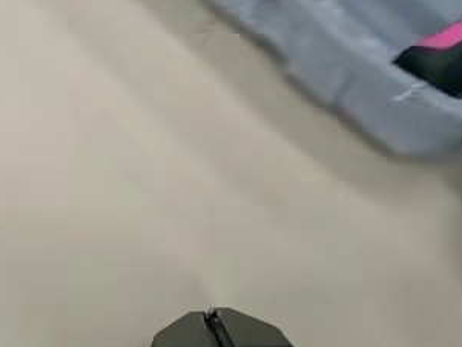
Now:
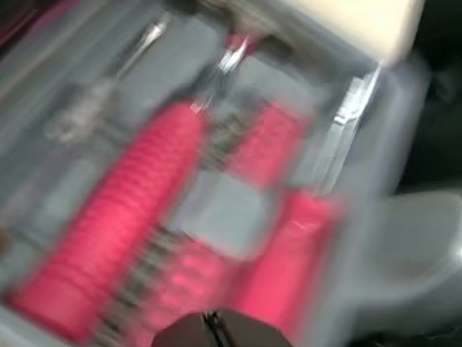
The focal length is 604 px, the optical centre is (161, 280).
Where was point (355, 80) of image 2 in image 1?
out of view
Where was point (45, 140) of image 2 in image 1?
out of view
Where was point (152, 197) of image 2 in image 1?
out of view
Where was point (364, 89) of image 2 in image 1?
out of view
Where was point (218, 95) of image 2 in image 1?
out of view
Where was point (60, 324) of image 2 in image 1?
out of view
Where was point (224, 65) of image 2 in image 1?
out of view
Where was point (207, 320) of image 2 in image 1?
on the gripper
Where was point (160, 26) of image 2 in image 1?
out of view
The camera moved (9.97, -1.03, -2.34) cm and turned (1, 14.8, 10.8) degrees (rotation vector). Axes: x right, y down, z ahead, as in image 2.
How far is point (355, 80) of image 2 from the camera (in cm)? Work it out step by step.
Match in image 1: out of view, so can't triangulate
Estimated depth ≈ 23.4 cm
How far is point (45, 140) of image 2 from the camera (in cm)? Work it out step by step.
Match in image 1: out of view, so can't triangulate
Estimated depth ≈ 17.0 cm
